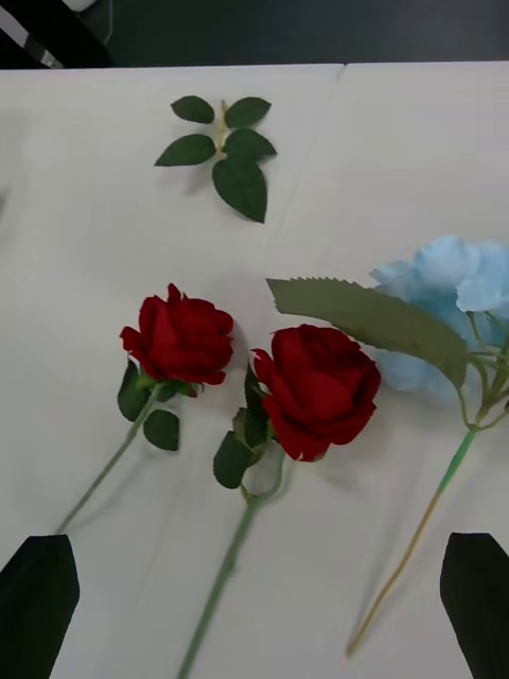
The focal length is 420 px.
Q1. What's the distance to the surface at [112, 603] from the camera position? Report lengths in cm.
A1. Depth: 38.0 cm.

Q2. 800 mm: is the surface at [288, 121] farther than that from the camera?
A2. no

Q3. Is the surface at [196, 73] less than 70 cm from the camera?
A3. yes

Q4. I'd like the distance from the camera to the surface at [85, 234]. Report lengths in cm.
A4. Close to 48.6 cm.

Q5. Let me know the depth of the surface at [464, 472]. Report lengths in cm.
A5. It's roughly 26.2 cm from the lens.

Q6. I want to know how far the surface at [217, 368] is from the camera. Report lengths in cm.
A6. That's 34.6 cm.

